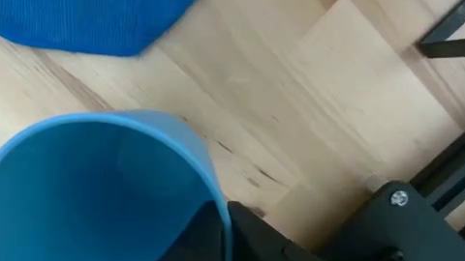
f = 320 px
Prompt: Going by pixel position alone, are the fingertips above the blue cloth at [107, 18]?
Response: No

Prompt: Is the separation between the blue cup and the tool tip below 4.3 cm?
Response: No

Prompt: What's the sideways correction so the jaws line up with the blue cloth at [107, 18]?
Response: 6.0 cm to the left

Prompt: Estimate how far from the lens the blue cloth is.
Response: 16.7 cm

